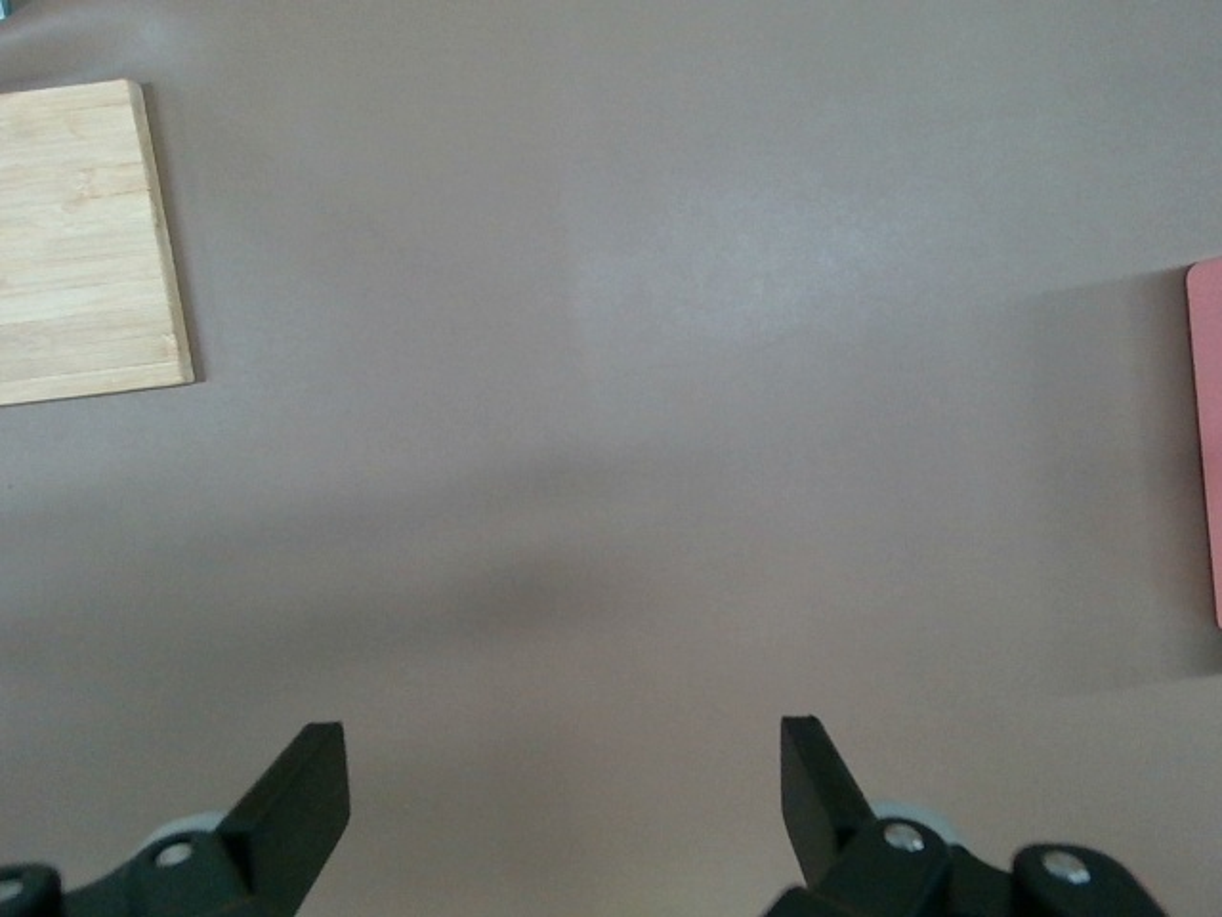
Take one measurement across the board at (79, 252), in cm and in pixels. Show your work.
True span ≈ 23.8 cm
Edge pixels: (60, 89), (97, 392)
Apparent span = √((97 - 60)² + (392 - 89)²) = 305 px
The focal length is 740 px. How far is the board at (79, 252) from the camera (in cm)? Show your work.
Depth = focal length · true span / apparent span = 740 · 23.8 / 305 = 57.7 cm
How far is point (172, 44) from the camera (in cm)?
58.2
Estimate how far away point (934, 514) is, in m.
0.600
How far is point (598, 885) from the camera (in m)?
0.660
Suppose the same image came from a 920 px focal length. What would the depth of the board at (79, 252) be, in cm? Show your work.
Depth = focal length · true span / apparent span = 920 · 23.8 / 305 = 71.8 cm
